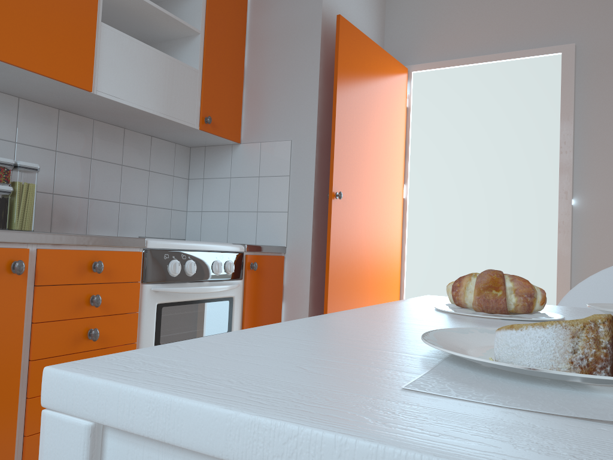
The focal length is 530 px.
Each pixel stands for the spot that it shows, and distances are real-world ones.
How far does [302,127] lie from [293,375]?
247 centimetres

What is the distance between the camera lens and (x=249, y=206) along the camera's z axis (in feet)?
9.31

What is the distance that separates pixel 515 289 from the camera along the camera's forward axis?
0.69m

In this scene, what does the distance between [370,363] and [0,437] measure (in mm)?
1417

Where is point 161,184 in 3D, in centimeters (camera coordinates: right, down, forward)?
(-70, -22, 287)

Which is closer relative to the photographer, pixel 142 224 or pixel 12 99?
pixel 12 99

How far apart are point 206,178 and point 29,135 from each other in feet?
3.31

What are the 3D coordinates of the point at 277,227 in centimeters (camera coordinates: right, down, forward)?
(-7, 2, 274)

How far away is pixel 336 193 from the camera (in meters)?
2.62

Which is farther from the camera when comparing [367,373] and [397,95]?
[397,95]

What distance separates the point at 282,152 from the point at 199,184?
0.56 metres

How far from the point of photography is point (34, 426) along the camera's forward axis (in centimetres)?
149

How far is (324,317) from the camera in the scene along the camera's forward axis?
0.59m

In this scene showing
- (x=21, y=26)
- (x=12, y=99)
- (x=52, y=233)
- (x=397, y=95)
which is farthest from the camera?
(x=397, y=95)

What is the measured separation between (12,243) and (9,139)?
86cm

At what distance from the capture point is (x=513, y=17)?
10.2 feet

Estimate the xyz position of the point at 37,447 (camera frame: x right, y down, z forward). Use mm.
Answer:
(-717, 633, 1503)

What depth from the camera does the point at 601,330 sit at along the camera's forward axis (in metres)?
0.33

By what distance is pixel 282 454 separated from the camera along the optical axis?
0.23 meters

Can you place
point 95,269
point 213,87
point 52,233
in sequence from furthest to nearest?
point 213,87
point 95,269
point 52,233

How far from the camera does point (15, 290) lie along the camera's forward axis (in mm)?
1438

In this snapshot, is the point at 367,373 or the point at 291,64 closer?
the point at 367,373

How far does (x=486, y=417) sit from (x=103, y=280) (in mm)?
1611
